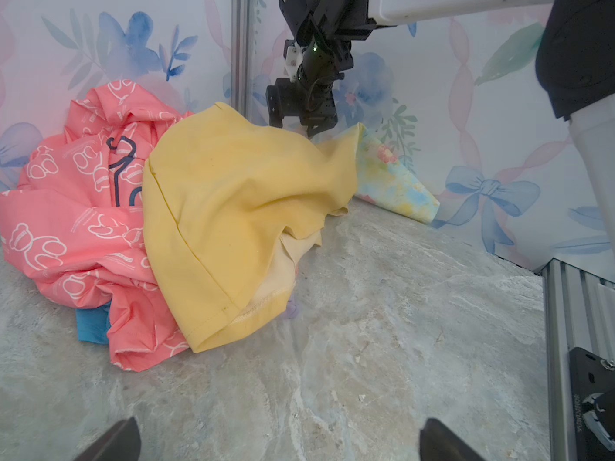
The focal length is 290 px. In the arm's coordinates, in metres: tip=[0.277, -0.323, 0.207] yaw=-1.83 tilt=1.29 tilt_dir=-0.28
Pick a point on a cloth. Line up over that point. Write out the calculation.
Cloth: pixel (239, 201)
Where the gripper would land: below the picture
Error right in the picture ≈ -0.034 m
Error up in the picture ≈ 0.265 m
Picture right, in the arm's axes = (cos(yaw), sin(yaw)) = (cos(-1.83), sin(-1.83)) = (-0.256, -0.967)
Picture up, in the arm's axes = (-sin(yaw), cos(yaw)) = (0.967, -0.256)
Move = error right · picture right + error up · picture up = -0.034 · (-0.256, -0.967) + 0.265 · (0.967, -0.256) = (0.265, -0.035) m
New position = tip + move = (0.277, -0.323) + (0.265, -0.035) = (0.542, -0.358) m
Length of the move = √(0.265² + (-0.035)²) = 0.267 m
Lined up to begin with (within 0.02 m)? 0.267 ≥ 0.02, so no
